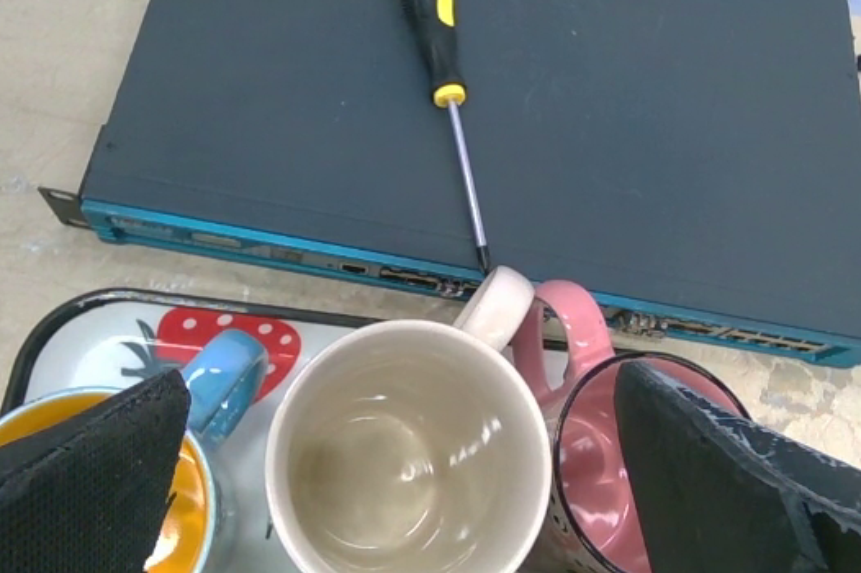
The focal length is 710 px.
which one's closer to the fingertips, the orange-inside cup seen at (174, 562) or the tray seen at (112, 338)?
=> orange-inside cup
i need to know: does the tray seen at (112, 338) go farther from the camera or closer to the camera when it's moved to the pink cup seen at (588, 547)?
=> closer
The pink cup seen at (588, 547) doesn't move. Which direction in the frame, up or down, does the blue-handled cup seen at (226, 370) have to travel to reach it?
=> down
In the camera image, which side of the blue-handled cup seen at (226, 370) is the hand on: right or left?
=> right
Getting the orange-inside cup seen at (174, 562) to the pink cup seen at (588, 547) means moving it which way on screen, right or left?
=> right
